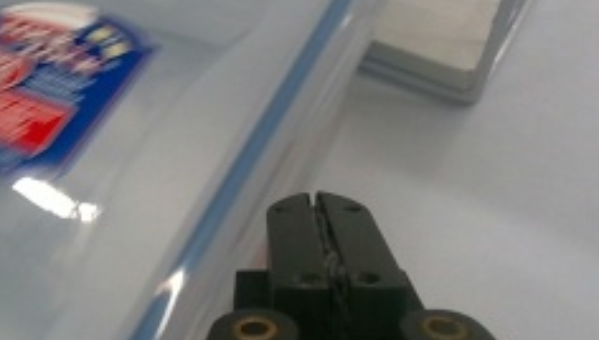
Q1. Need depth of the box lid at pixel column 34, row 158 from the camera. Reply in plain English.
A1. Roughly 119mm from the viewpoint.

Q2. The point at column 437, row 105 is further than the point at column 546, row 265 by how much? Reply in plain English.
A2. Looks like 38mm.

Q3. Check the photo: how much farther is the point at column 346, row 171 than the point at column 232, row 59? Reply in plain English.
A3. My estimate is 64mm.

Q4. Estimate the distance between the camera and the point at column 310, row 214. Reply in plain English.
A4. That's 105mm.

